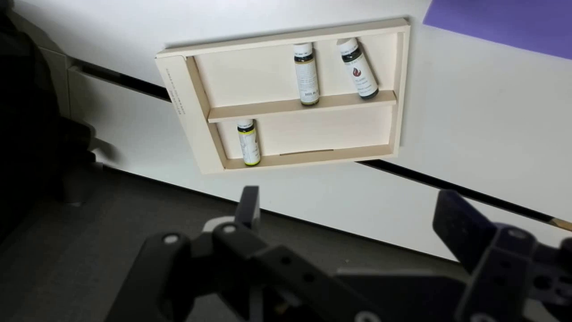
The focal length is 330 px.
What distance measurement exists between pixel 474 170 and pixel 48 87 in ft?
1.932

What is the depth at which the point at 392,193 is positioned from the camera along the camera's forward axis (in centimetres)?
54.2

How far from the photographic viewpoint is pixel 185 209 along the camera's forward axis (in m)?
0.534

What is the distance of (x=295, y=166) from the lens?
477 millimetres

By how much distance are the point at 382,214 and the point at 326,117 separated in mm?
229

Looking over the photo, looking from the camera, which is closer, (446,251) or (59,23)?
(59,23)

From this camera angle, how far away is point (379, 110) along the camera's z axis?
43.7 cm

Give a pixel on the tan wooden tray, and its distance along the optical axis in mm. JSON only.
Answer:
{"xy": [187, 112], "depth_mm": 420}

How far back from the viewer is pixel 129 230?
47.7cm

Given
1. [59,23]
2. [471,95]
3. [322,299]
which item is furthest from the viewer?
[471,95]

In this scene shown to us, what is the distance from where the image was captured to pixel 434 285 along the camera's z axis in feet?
0.300

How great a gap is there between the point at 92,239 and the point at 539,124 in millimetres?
631

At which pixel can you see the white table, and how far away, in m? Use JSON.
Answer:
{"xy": [487, 112], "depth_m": 0.440}

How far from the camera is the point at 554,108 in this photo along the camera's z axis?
433 mm

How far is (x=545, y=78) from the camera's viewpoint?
40.7 centimetres

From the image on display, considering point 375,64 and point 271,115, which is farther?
point 271,115

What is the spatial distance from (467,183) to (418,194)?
76mm

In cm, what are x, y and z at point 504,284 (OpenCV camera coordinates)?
(5.6, 3.1, 8.4)

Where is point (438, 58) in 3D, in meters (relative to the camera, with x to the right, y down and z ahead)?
(0.181, -0.125, 0.395)
